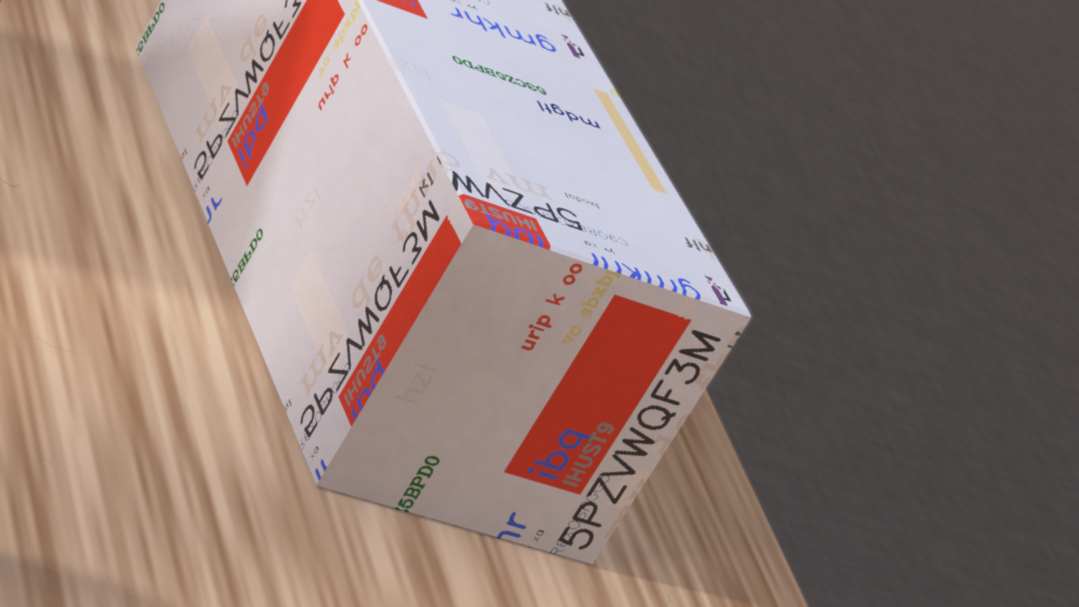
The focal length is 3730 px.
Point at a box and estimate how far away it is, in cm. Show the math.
Position in the image: (448, 252)
Edges: (254, 332), (660, 164)
Size in the image = √((660 - 254)² + (332 - 164)²) = 439 px
Actual size ≈ 10.1 cm
Depth = focal length × actual size / size in the image = 3730 × 10.1 / 439 = 85.8 cm
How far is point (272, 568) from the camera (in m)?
0.763
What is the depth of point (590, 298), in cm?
79.5
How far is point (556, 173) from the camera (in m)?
0.821
